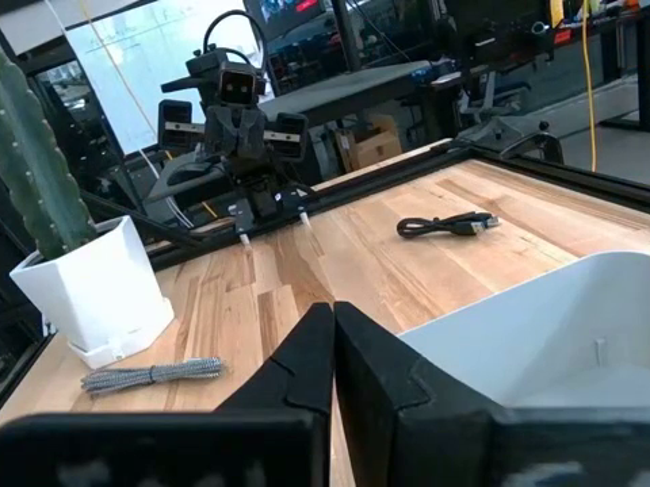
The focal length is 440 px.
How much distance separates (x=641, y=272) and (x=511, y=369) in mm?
93

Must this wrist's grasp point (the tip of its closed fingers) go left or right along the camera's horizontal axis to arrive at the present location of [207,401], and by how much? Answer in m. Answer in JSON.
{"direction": "left", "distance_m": 0.109}

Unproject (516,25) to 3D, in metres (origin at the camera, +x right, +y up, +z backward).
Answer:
(0.926, 1.063, -2.181)

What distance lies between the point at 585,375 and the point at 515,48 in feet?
7.593

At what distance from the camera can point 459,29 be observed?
2.163 m

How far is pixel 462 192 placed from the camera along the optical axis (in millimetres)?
647

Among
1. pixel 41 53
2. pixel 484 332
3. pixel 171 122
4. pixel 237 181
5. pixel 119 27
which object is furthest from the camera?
pixel 41 53

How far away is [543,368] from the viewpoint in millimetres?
286

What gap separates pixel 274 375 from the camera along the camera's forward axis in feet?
0.220

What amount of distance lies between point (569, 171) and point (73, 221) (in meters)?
0.613

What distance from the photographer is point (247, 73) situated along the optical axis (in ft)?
1.804

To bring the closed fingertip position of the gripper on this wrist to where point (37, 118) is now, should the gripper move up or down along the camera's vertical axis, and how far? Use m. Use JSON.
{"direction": "up", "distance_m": 0.151}

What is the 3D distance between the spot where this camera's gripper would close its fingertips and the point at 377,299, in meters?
0.355

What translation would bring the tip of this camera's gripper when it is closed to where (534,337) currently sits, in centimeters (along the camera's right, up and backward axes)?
(12.5, -4.0, -16.8)

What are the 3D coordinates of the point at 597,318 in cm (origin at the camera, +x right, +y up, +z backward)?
(17.0, -4.7, -28.5)

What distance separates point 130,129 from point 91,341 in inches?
109.61

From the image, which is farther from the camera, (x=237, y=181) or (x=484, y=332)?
(x=237, y=181)

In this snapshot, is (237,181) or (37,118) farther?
(237,181)

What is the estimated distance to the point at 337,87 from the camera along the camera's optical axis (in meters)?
1.259

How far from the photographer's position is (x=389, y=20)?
3.334m

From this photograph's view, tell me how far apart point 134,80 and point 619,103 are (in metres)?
3.497

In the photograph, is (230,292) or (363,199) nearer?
(230,292)

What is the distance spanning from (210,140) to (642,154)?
2.847 metres

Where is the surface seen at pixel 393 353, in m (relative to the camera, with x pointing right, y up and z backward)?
(0.012, -0.019, -0.076)

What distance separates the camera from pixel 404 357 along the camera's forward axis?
0.246ft

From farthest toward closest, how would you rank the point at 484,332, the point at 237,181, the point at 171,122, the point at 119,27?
the point at 119,27 → the point at 237,181 → the point at 171,122 → the point at 484,332

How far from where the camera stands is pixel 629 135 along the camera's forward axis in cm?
291.7
